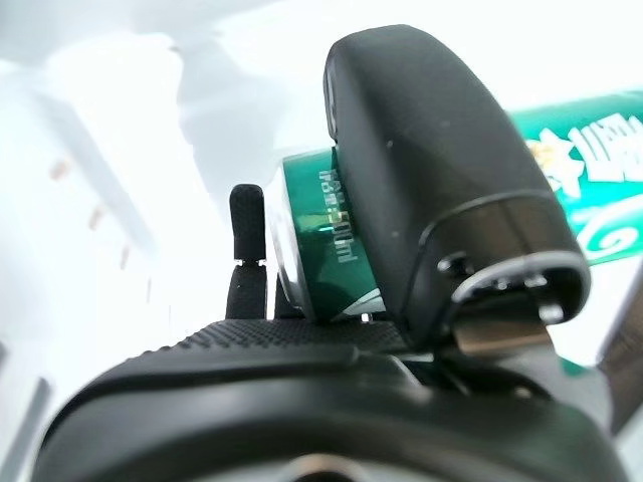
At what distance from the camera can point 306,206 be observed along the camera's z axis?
0.082 m

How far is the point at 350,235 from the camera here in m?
0.079

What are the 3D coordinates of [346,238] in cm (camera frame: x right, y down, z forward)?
(0.7, 0.1, 7.9)

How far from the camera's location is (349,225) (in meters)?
0.079

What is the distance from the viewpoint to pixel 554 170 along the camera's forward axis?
0.080 m

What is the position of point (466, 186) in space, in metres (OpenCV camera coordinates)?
(0.022, -0.007, 0.045)

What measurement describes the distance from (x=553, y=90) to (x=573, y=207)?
147 mm

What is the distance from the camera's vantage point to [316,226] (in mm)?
80

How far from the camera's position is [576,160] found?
0.262ft

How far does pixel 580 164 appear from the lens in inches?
3.14

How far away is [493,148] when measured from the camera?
4.7 centimetres

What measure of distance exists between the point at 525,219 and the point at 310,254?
0.050 meters

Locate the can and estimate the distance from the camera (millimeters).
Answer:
(322, 240), 80 millimeters
